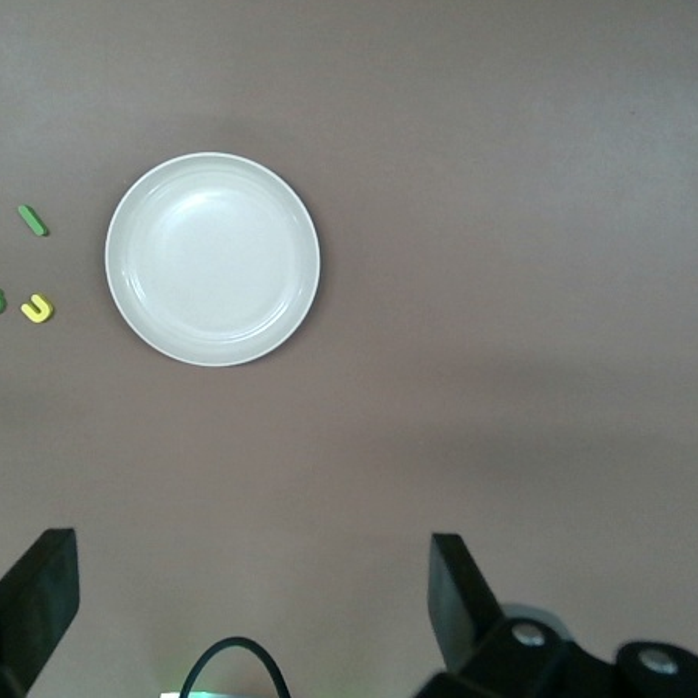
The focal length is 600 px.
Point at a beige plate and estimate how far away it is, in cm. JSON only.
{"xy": [214, 259], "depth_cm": 57.7}
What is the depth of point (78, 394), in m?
0.608
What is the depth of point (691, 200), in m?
0.572
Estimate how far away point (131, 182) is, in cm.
56.6
